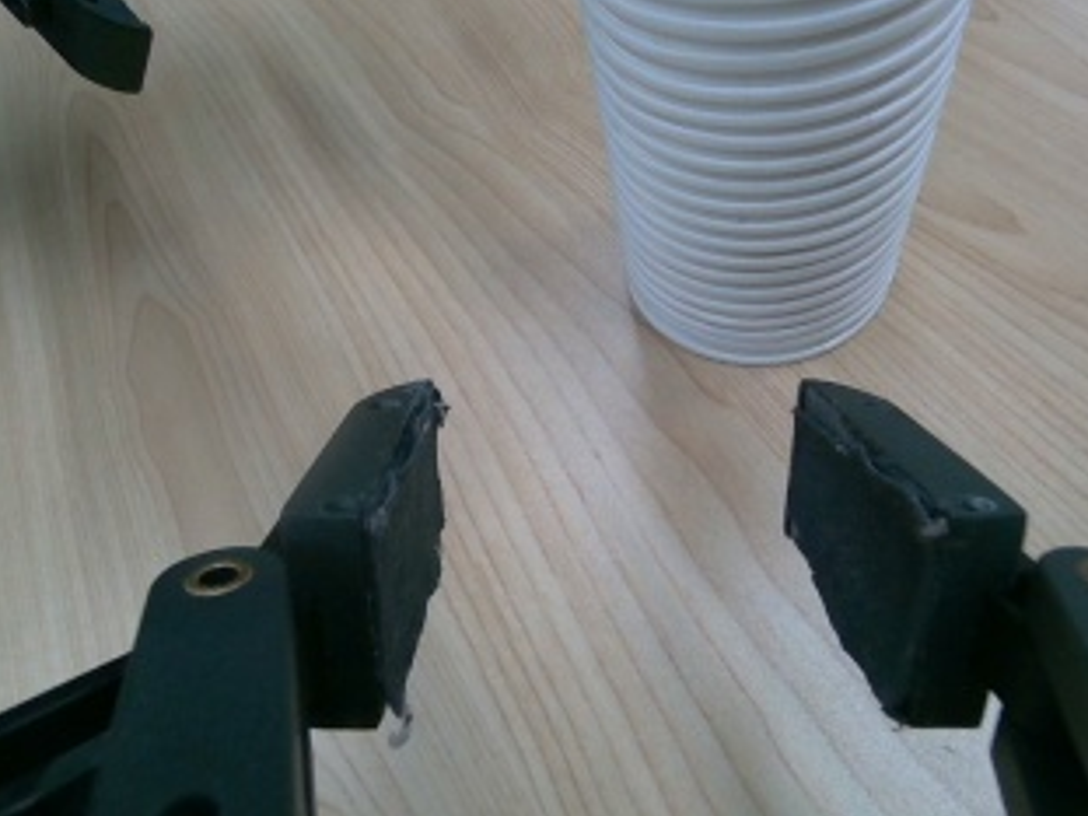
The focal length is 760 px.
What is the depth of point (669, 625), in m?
0.166
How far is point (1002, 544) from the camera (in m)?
0.069
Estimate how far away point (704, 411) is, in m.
0.191
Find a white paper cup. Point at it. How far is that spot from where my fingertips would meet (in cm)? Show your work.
Where the fingertips would meet: at (615, 443), depth ~ 11.2 cm
White paper cup: at (774, 78), depth ~ 12.5 cm
Ahead = object depth - fingertip depth = 12.5 - 11.2 = 1.3 cm
Right of the fingertips ~ 2.7 cm
Down from the fingertips ~ -5.9 cm
Total distance = sqrt(ahead**2 + right**2 + down**2) = sqrt(1.3**2 + 2.7**2 + (-5.9)**2) = 6.6 cm
